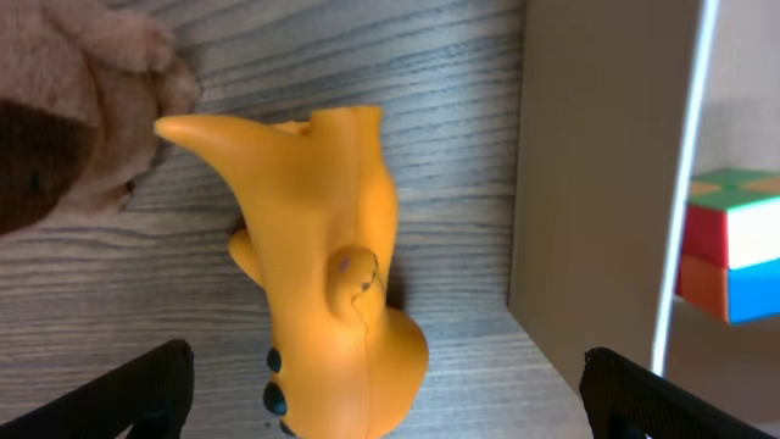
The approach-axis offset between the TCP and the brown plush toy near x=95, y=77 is 5.9 centimeters.
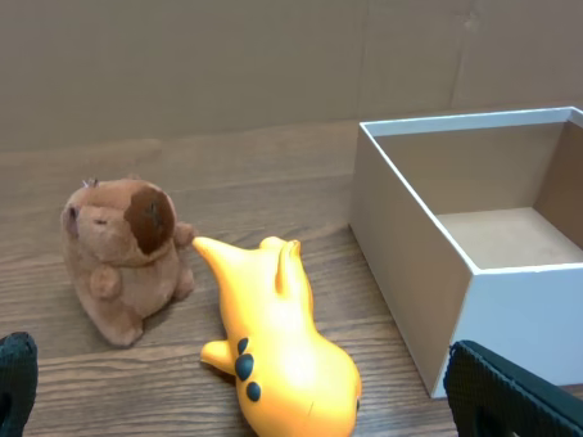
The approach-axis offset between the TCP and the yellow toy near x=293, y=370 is 7.5 centimeters.
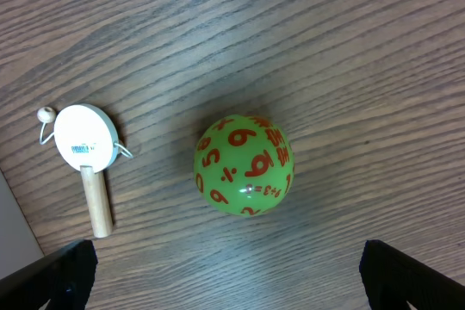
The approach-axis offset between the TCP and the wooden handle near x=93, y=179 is 10.7 centimeters.
